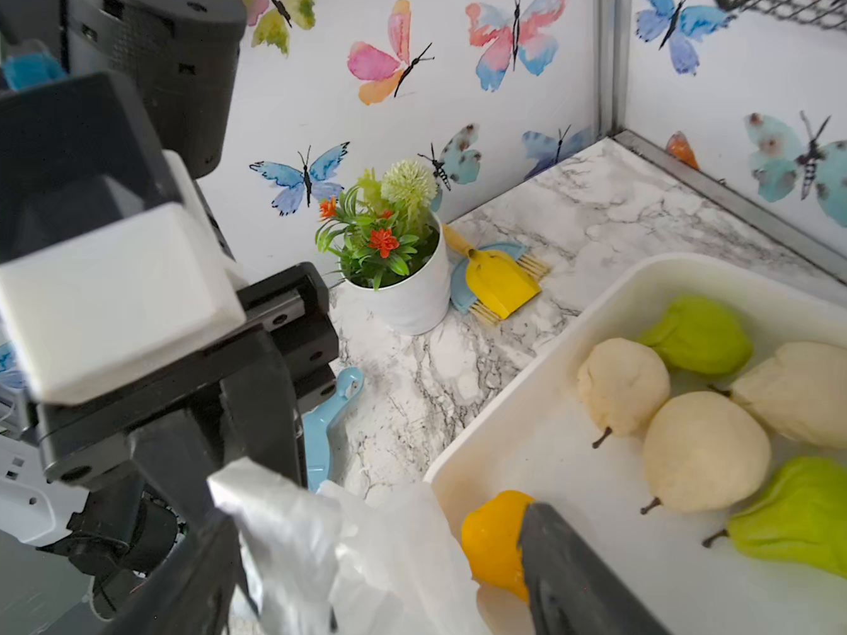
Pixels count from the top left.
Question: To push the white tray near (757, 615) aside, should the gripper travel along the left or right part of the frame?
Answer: right

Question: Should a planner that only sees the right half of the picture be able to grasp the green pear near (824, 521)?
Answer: yes

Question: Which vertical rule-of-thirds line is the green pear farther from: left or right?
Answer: left

